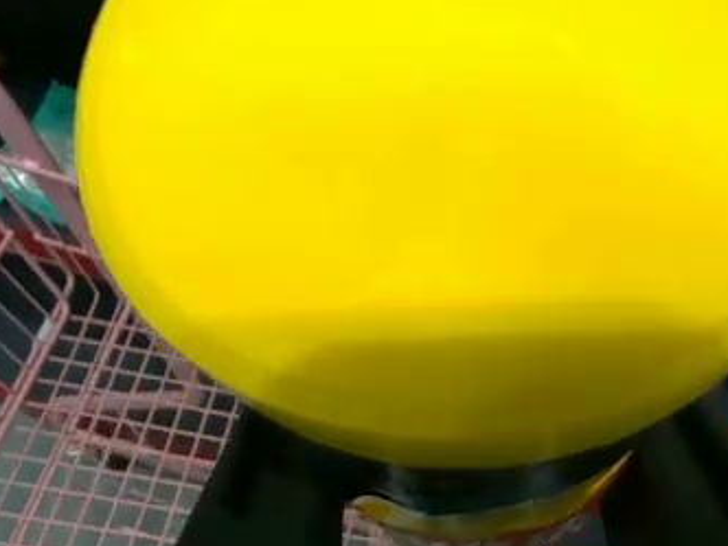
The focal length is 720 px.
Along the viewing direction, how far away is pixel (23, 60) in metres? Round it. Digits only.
1.04

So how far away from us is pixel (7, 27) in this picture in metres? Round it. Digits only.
1.03

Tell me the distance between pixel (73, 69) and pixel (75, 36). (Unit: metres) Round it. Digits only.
0.05

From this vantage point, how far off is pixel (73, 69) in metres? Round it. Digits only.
1.04

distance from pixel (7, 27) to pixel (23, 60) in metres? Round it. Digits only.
0.04

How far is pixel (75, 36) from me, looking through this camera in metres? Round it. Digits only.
1.00

